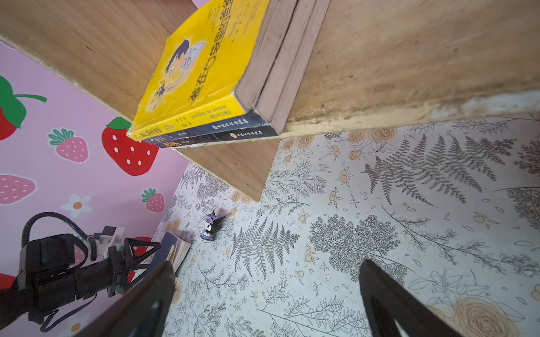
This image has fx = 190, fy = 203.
To line up with the yellow cartoon-cover paperback, the gripper should sidestep left.
The correct sideways move for the gripper to line up with the small dark figurine is to the left.
Sliding the yellow cartoon-cover paperback over to the small dark figurine would move it in the image in this vertical direction: down.
Relative to the small dark figurine, the yellow cartoon-cover paperback in camera depth is closer.
